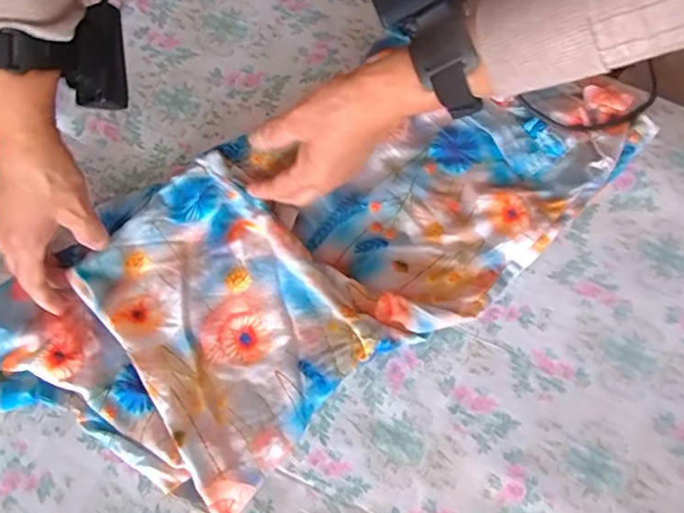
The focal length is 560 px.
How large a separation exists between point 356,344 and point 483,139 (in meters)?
0.225

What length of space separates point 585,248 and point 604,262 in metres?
0.020

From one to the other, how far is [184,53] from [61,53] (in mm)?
203

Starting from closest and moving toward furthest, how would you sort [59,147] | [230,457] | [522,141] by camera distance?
[59,147] → [230,457] → [522,141]

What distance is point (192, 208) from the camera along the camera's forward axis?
1.543ft

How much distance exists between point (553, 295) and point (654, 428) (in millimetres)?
131

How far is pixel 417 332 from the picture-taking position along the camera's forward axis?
0.472m

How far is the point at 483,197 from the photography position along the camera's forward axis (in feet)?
1.686

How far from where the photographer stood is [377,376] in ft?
1.576

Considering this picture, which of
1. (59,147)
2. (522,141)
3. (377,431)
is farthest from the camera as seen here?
(522,141)

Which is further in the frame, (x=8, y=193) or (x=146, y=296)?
(x=146, y=296)

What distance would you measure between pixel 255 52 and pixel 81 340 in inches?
12.46

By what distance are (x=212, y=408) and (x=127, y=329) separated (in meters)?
0.093

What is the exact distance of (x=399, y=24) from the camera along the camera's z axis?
362mm

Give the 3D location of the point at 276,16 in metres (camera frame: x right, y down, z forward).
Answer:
(-0.068, -0.242, 0.560)

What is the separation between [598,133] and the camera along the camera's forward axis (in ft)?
1.769

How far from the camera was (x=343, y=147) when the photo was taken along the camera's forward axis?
1.251 ft

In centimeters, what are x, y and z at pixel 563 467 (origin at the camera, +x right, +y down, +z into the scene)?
(17.7, 17.0, 47.7)

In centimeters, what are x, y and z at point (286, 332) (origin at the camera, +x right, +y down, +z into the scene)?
(-4.7, 6.2, 46.4)

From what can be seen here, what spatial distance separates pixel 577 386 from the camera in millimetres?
497

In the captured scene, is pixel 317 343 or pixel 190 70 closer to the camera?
pixel 317 343

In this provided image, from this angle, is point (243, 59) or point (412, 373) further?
point (243, 59)

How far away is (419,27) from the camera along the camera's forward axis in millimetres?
360
